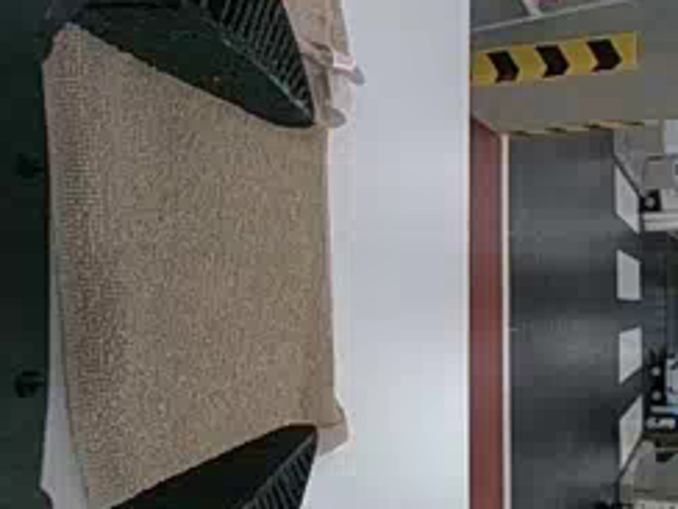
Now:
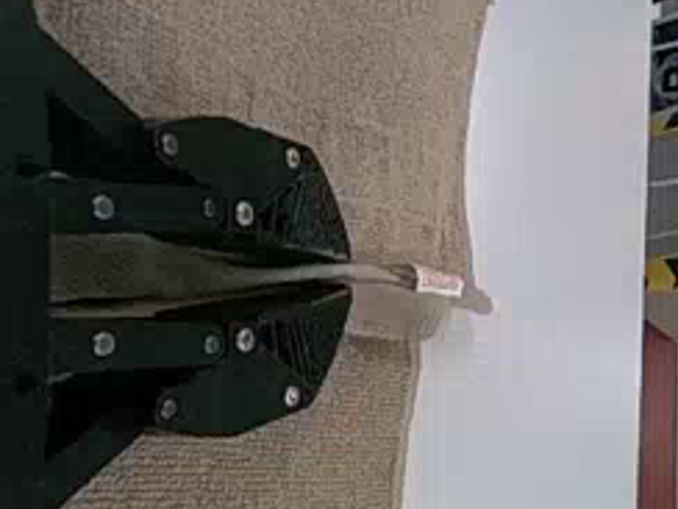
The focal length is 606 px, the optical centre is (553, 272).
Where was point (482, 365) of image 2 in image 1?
[360, 120]
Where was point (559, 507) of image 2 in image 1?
[417, 222]
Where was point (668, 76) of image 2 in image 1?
out of view
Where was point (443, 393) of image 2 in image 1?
[339, 137]
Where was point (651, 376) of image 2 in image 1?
[476, 169]
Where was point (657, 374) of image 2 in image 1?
[482, 167]
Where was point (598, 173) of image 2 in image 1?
out of view
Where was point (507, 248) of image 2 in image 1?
[369, 35]
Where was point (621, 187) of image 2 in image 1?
out of view
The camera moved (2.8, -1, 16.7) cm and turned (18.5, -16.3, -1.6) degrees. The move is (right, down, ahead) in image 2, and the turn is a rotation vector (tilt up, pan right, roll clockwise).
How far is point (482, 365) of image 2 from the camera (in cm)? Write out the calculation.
Same point in image 1: (360, 120)
Lens distortion: small
Corrected for the turn = (360, 120) rotated by (-18.5, 16.3, 1.6) degrees = (544, 320)
Parallax in x = 544 - 482 = 62 px
Pixels from centre = 544 - 553 = -9 px
Depth = (focal length * move right - pixels from centre * move ahead) / parallax = (606 * 2.8 - (-9) * 16.7) / 62 = (1696.8 - (-150.3)) / 62 = 1847.1 / 62 = 29.8 cm
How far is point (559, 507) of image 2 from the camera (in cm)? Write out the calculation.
Same point in image 1: (417, 222)
Lens distortion: small
Corrected for the turn = (417, 222) rotated by (-18.5, 16.3, 1.6) degrees = (591, 419)
Parallax in y = 419 - 507 = -88 px
Pixels from centre = 419 - 272 = 147 px
Depth = (focal length * move down - pixels from centre * move ahead) / parallax = (606 * (-1) - 147 * 16.7) / (-88) = (-606 - 2454.9) / (-88) = -3060.9 / (-88) = 34.8 cm
